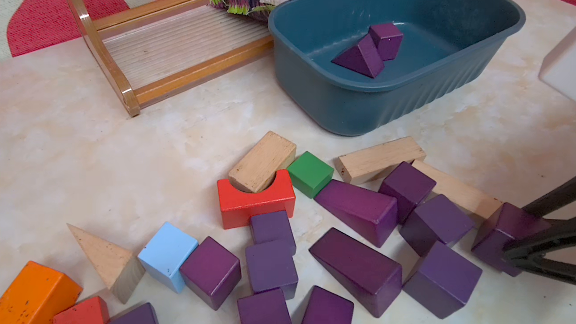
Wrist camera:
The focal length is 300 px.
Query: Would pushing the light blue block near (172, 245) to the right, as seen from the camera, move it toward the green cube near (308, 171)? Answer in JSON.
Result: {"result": "yes"}
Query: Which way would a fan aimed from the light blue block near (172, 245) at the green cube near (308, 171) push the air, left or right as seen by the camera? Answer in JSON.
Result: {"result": "right"}
